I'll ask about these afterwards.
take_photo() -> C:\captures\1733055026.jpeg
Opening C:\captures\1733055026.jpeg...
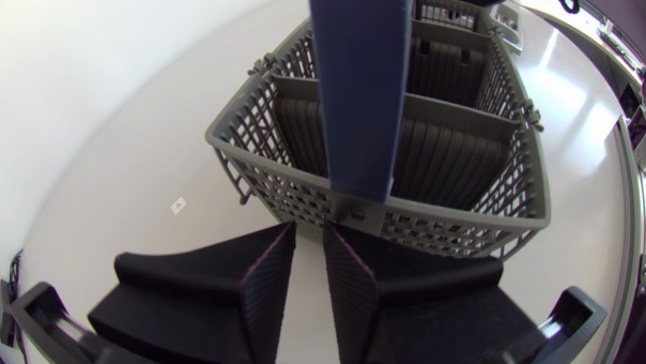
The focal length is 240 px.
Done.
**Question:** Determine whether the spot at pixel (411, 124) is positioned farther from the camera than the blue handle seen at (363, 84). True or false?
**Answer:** True.

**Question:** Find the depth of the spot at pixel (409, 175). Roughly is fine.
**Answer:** 14 cm.

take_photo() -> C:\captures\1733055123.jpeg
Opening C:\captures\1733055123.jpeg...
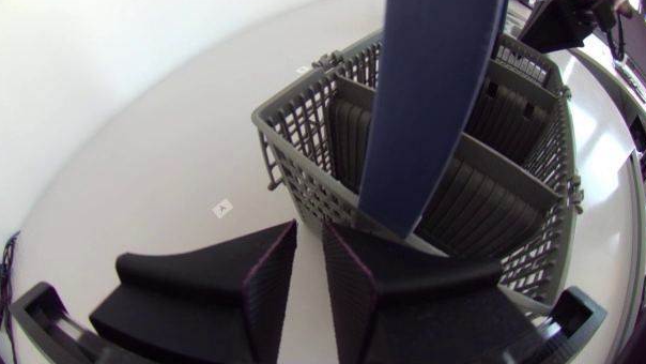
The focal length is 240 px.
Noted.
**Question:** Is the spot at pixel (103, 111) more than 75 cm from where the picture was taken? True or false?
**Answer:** False.

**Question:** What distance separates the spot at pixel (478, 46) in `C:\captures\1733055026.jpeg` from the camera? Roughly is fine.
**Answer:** 15 cm.

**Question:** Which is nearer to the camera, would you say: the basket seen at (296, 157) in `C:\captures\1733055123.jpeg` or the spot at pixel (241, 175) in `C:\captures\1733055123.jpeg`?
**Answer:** The basket seen at (296, 157) in `C:\captures\1733055123.jpeg`.

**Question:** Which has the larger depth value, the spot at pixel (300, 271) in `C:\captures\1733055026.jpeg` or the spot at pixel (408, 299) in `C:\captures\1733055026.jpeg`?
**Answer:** The spot at pixel (300, 271) in `C:\captures\1733055026.jpeg`.

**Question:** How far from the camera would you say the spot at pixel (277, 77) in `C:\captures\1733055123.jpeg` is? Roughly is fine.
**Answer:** 33 cm.

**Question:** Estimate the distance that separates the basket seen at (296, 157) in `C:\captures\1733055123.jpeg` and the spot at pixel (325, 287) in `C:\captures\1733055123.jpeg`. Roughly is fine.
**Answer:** 11 cm.

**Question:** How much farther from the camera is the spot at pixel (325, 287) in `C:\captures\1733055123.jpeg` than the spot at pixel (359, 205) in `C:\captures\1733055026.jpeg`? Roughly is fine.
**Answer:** 7 cm.

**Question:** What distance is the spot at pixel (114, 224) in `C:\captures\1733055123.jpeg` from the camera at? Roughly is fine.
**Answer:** 21 cm.

